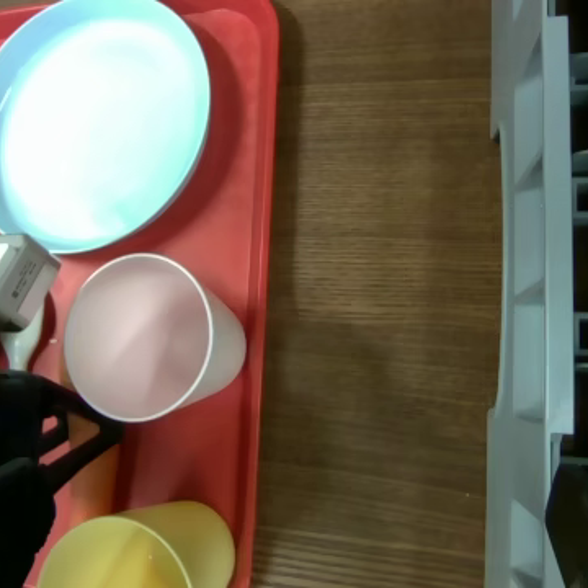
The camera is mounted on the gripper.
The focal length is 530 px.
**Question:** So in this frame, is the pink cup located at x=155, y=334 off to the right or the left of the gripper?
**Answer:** left

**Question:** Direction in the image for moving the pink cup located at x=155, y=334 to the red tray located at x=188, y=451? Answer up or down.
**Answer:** down

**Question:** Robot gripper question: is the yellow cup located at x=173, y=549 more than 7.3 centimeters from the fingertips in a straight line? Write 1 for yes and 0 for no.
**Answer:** 1

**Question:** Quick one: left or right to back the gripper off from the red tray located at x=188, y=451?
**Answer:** right

